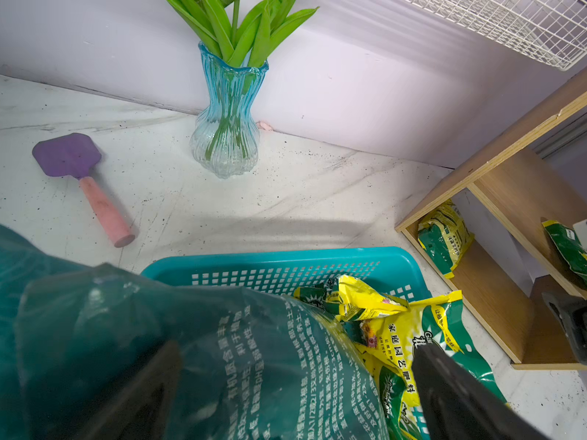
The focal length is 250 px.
### Are the camera and pixel (73,87) separated by more than 90 centimetres? Return JSON.
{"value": false}

### Work out how far pixel (7,218) is from the camera's viewpoint. Report lengths in cm. Return JSON.
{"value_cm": 32.4}

### Looking at this photo, what's the depth of pixel (106,218) (cm)? Return JSON.
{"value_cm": 33.5}

### Where along the depth axis is pixel (496,151), counting from the camera (cm)? Return JSON.
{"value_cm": 35.4}

### Along the viewing direction, how far away is pixel (197,31) (cm)? Return JSON.
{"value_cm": 25.3}

